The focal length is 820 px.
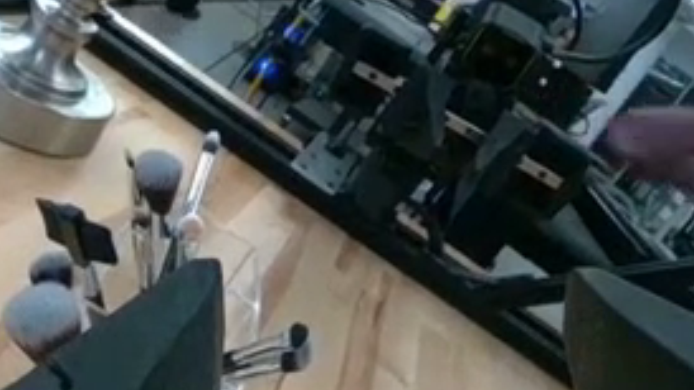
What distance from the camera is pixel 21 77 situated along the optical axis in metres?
0.466

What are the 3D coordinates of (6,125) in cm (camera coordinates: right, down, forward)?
(-18.3, -3.8, 43.5)

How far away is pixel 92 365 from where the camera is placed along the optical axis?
0.075 meters

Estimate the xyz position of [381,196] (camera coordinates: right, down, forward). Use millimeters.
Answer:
(27, 0, 656)

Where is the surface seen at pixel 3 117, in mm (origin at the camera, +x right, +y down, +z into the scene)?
(-186, -42, 437)

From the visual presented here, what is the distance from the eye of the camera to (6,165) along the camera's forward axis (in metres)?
0.396

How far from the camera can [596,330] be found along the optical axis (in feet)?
0.318

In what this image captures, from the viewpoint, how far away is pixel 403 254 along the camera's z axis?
642mm

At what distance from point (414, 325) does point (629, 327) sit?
0.440 meters

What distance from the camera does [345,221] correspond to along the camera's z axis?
634 mm

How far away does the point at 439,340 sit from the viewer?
0.526 meters

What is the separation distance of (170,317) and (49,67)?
0.454m

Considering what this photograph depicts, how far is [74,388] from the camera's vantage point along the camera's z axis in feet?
0.232

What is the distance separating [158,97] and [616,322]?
22.79 inches

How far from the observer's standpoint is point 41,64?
1.623 ft
